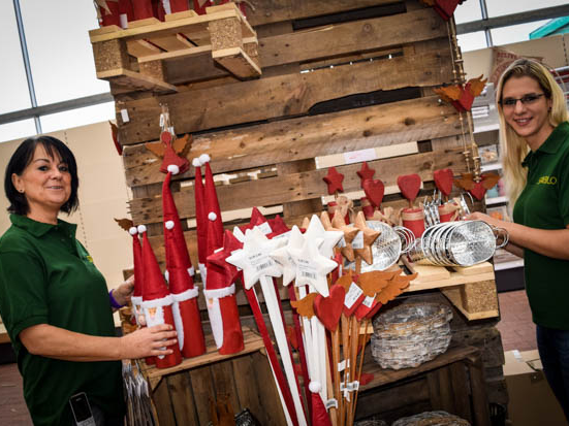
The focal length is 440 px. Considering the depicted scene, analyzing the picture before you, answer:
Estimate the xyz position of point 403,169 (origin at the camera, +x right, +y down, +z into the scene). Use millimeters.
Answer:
(591, -216, 2205)

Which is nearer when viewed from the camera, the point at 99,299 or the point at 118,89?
the point at 99,299

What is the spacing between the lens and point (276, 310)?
128 centimetres

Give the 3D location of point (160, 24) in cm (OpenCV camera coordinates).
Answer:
(-46, -69, 164)

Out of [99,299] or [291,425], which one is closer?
[291,425]

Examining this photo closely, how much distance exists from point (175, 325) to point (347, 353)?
0.73 metres

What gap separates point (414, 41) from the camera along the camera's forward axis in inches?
85.2

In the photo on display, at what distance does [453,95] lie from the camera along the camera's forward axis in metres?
2.04

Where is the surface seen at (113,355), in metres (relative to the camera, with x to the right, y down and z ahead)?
(-0.59, 0.49, 1.53)

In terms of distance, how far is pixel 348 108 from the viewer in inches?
91.1

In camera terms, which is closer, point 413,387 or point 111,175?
point 413,387

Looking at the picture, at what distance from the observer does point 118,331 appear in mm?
5785

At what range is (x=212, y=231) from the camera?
1678mm

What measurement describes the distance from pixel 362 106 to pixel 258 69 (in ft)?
1.91

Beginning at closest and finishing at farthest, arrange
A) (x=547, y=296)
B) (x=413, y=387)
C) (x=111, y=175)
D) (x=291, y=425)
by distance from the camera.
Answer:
1. (x=291, y=425)
2. (x=547, y=296)
3. (x=413, y=387)
4. (x=111, y=175)

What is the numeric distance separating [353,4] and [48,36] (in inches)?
221

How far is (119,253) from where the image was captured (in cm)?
587

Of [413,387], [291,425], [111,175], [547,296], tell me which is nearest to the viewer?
[291,425]

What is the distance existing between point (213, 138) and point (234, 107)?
7.6 inches

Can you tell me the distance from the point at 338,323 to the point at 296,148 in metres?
1.19

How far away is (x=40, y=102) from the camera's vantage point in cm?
628

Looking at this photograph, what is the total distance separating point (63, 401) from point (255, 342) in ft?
2.35

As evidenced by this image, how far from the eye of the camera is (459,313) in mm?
2249
